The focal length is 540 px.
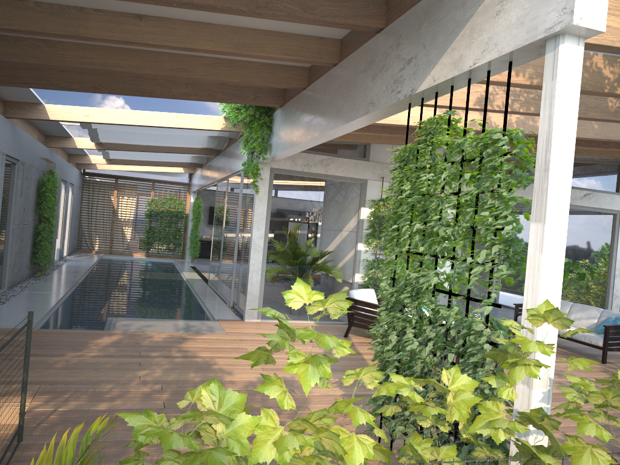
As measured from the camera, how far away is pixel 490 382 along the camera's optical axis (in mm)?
2032

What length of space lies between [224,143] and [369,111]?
8.75 m

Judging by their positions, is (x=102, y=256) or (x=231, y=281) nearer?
(x=231, y=281)

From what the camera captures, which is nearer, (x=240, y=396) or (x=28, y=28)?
(x=240, y=396)

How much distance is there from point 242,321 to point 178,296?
3.25 m

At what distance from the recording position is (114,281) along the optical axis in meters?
13.6

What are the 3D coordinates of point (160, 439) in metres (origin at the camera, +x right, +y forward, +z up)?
(-0.36, 1.31, -0.50)

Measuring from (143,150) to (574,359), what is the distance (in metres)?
13.1

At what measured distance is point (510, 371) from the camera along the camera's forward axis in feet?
6.34

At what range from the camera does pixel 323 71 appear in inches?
242

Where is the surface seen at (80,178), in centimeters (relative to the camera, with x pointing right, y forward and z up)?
(-861, 2018, 201)

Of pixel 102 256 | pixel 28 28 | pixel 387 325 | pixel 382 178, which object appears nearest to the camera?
pixel 387 325

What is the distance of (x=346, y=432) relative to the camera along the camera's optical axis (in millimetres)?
1790

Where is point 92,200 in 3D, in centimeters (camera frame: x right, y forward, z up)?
(-849, 2094, 124)

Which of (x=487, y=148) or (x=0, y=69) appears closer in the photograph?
(x=487, y=148)

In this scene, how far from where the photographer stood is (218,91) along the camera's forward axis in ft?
24.8

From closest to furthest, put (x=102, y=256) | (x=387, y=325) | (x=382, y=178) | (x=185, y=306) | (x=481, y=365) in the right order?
1. (x=481, y=365)
2. (x=387, y=325)
3. (x=382, y=178)
4. (x=185, y=306)
5. (x=102, y=256)

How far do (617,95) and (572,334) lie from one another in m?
4.40

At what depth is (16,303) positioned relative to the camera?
8945 mm

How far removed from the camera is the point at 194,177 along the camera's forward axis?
2041 centimetres

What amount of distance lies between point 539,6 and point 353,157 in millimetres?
6956

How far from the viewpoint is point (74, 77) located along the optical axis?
22.9ft

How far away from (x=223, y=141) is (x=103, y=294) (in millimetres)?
4450
